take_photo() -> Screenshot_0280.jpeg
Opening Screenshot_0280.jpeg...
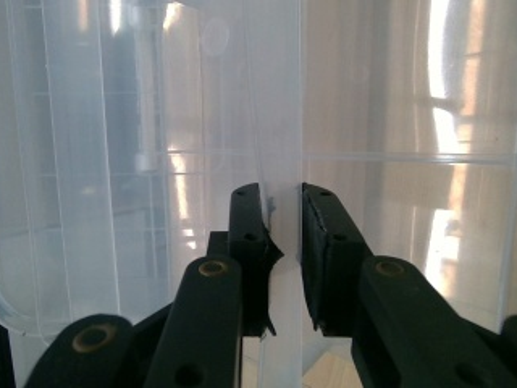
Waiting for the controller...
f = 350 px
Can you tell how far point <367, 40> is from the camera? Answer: ~10.6 inches.
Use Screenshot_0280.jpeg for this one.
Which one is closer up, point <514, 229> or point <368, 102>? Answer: Point <514, 229>.
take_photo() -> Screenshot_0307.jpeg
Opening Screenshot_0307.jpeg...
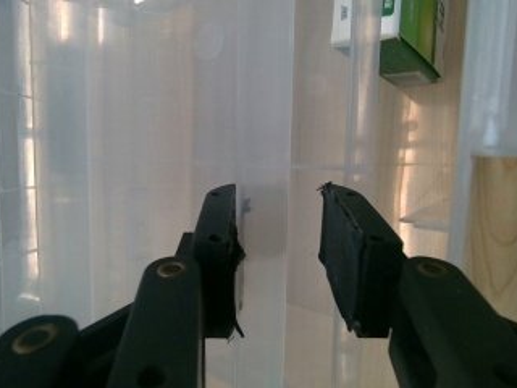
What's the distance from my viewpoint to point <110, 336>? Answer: ~2.5 inches.
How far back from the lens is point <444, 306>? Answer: ~2.4 inches.
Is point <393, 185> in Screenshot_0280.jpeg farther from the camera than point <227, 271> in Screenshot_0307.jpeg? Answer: Yes.
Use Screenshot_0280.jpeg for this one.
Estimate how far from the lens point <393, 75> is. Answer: ~10.3 inches.
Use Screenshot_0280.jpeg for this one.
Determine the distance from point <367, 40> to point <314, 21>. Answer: ~2.1 inches.
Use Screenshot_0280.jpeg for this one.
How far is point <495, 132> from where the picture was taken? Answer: ~9.0 inches.
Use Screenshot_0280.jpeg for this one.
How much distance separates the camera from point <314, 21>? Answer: ~11.7 inches.
